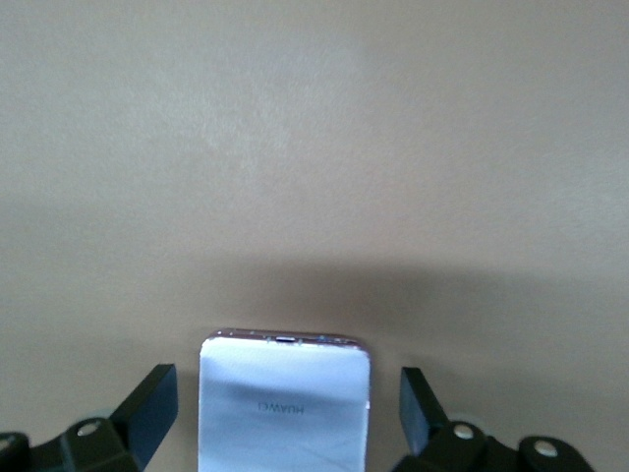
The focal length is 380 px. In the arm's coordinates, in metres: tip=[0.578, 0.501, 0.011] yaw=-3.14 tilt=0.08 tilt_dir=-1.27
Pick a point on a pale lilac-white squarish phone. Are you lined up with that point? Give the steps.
Pale lilac-white squarish phone: at (285, 403)
Where the gripper would land: (292, 375)
Offset right in the image ≈ -0.003 m
Offset up in the image ≈ -0.013 m
Image right, in the arm's axes = (cos(yaw), sin(yaw)) = (cos(-3.14), sin(-3.14)) = (-1.000, -0.002)
Image up, in the arm's axes = (-sin(yaw), cos(yaw)) = (0.002, -1.000)
Move = offset right × image right + offset up × image up = -0.003 × (-1.000, -0.002) + (-0.013) × (0.002, -1.000) = (0.003, 0.013) m
New position = tip + move = (0.578, 0.501) + (0.003, 0.013) = (0.581, 0.514) m
Length of the move = √(0.003² + 0.013²) = 0.013 m
Lined up (within 0.02 m)? 0.013 < 0.02, so yes
